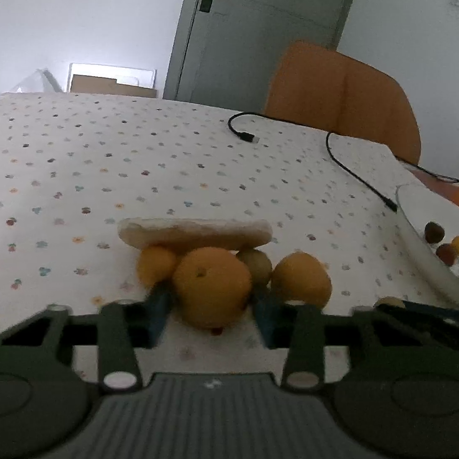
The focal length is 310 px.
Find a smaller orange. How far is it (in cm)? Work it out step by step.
Pixel: (155, 264)
Edge pixels: (136, 275), (175, 253)
Apparent span = sqrt((175 - 136)^2 + (275 - 253)^2) = 45 px
True span ≈ 2.5 cm
Distance from the camera = focal length * true span / apparent span = 310 * 2.5 / 45 = 17.2 cm
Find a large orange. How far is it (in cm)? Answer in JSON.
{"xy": [211, 291], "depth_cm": 13.9}
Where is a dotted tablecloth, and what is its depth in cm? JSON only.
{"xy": [48, 170], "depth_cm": 23.8}
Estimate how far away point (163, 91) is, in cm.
154.0
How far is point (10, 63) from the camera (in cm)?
126.2
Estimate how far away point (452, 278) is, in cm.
19.4
